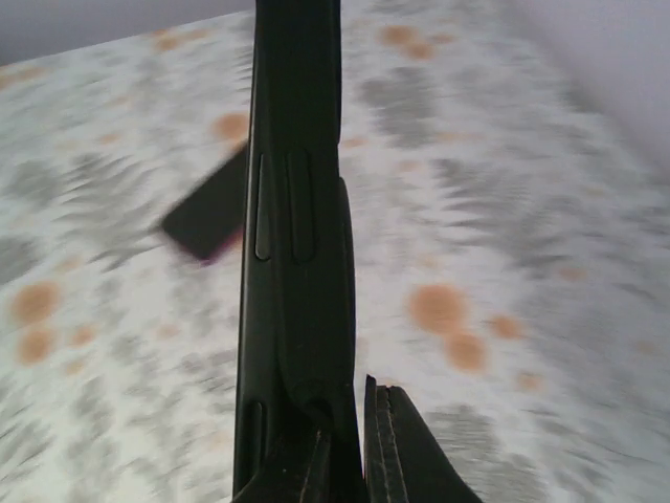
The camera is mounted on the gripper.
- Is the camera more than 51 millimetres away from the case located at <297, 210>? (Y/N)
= Y
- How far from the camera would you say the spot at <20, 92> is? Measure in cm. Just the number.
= 52.8
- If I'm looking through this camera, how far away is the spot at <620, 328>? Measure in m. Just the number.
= 0.354
